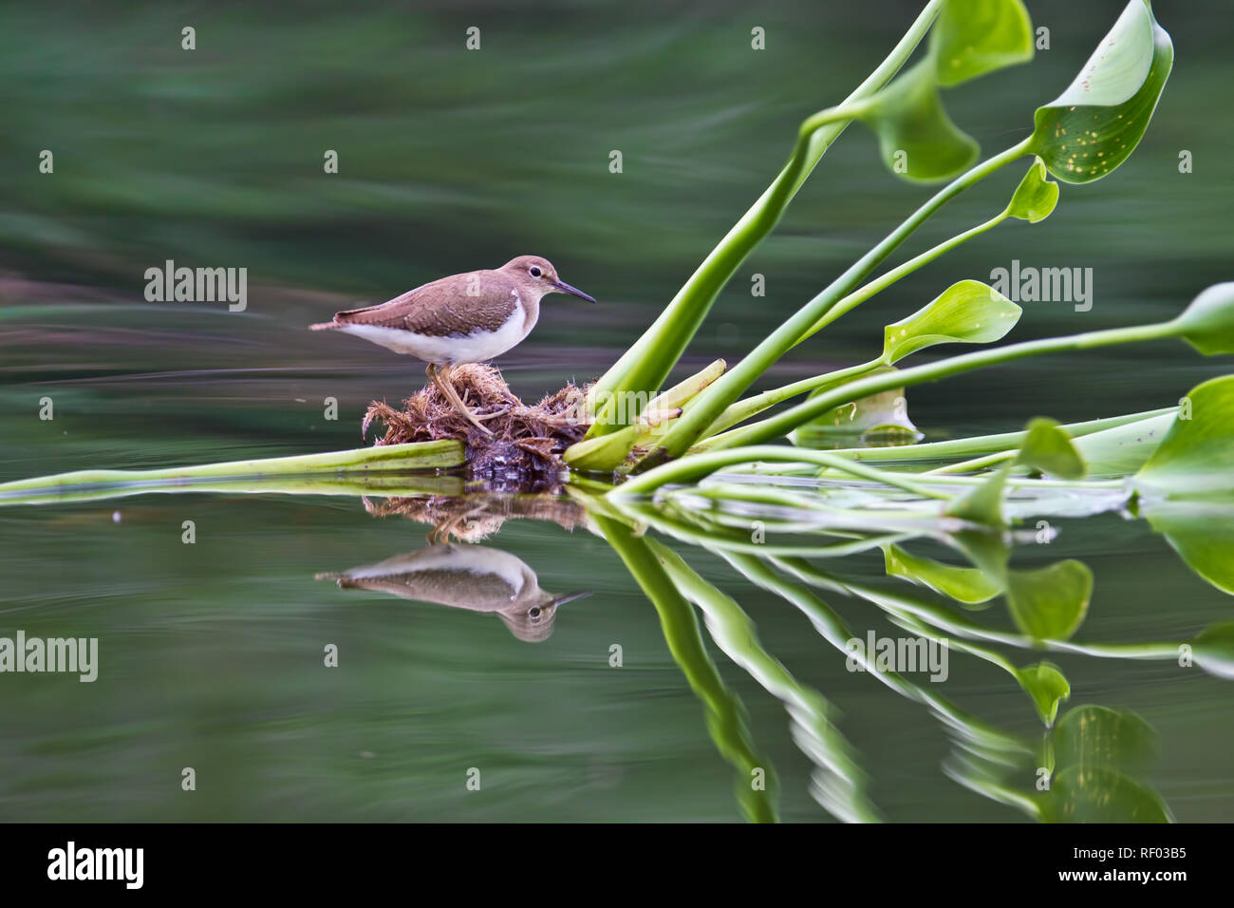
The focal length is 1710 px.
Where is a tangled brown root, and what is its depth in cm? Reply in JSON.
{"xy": [507, 425], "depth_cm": 118.0}
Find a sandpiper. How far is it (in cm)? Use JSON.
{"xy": [459, 317], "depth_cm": 114.5}
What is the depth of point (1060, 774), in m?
0.690
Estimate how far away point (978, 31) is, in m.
0.821
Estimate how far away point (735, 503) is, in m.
1.031
